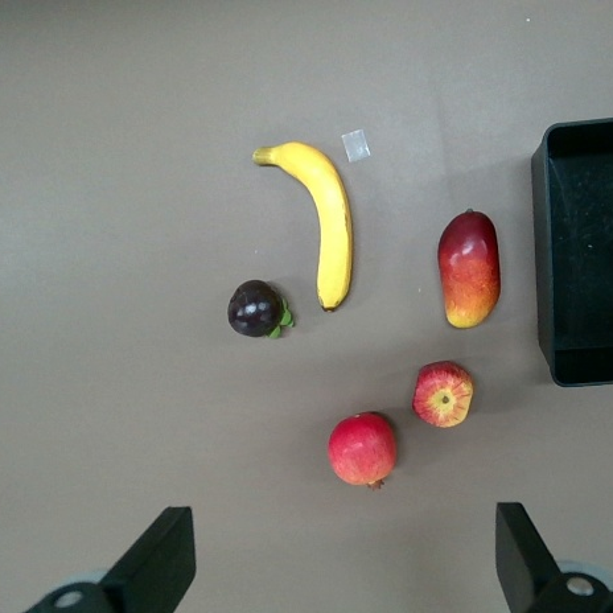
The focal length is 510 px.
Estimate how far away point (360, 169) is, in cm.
55.6
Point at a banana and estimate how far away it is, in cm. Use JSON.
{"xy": [299, 159], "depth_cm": 53.4}
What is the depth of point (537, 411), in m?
0.592
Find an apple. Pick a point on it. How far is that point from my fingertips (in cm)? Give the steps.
Where the fingertips would meet: at (348, 516), depth ≈ 16.4 cm
Apple: at (443, 396), depth ≈ 53.7 cm
Forward = object depth - fingertip depth = 53.7 - 16.4 = 37.3 cm
Right of the fingertips ≈ 7.6 cm
Down from the fingertips ≈ 1.5 cm
Total distance = √(forward² + right² + down²) = √(37.3² + 7.6² + 1.5²) = 38.1 cm
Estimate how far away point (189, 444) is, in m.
0.635
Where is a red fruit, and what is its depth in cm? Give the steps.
Location: (363, 448)
Edges: (361, 414), (361, 484)
Size in pixels = 484 - 414 = 70 px
True size ≈ 7.6 cm
Distance from the camera = focal length × true size / size in pixels = 510 × 7.6 / 70 = 55.4 cm
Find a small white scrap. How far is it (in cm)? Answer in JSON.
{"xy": [354, 142], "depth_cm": 55.1}
